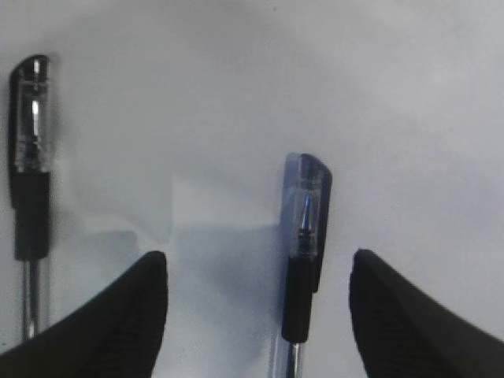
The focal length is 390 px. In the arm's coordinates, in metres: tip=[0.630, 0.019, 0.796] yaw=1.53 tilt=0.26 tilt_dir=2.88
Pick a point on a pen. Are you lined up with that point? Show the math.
Pen: pixel (28, 112)
Where the gripper would land: (255, 255)
Error right in the image ≈ -0.074 m
Error up in the image ≈ 0.050 m
Image right, in the arm's axes = (cos(yaw), sin(yaw)) = (cos(1.53), sin(1.53)) = (0.041, 0.999)
Image up, in the arm's axes = (-sin(yaw), cos(yaw)) = (-0.999, 0.041)
Move = error right * image right + error up * image up = -0.074 * (0.041, 0.999) + 0.050 * (-0.999, 0.041) = (-0.053, -0.072) m
Target = tip + move = (0.630, 0.019) + (-0.053, -0.072) = (0.577, -0.053) m
Length of the move = sqrt((-0.053)^2 + (-0.072)^2) = 0.089 m
Lined up (within 0.02 m)? 0.089 >= 0.02, so no
